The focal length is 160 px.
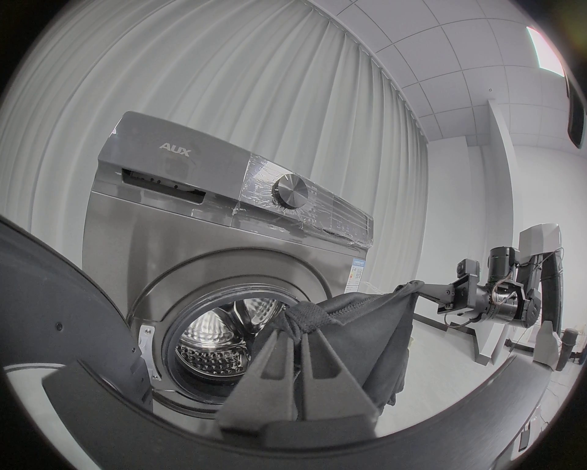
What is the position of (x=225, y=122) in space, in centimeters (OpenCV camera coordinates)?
(-31.6, -52.2, 61.0)

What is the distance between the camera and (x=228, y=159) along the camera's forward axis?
0.21 metres

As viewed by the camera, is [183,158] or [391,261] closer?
[183,158]

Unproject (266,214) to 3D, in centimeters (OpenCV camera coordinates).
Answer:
(-4.3, -3.3, 25.1)

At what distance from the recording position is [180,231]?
19.0 centimetres

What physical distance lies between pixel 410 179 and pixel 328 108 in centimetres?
134.7

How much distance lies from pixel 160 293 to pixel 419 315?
9.129 ft

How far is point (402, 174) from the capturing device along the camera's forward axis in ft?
4.58

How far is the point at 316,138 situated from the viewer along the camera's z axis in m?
0.80

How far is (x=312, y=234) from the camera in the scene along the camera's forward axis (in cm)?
30.8

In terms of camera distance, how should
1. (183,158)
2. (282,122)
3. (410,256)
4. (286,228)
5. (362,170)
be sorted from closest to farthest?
1. (183,158)
2. (286,228)
3. (282,122)
4. (362,170)
5. (410,256)

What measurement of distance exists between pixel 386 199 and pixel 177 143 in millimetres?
1456

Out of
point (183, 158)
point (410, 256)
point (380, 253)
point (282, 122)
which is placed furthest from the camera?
point (410, 256)

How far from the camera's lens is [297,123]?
0.75m

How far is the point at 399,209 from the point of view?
1387 millimetres

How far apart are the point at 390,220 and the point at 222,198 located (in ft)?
4.82

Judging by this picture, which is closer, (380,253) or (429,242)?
(380,253)

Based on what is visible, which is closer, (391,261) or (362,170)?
(362,170)

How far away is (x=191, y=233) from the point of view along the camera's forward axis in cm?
19.8

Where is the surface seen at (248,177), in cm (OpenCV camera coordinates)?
(-6.8, -8.7, 23.0)

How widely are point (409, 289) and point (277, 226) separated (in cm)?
20.9

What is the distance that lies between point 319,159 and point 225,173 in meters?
0.73

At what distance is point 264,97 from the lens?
2.191ft
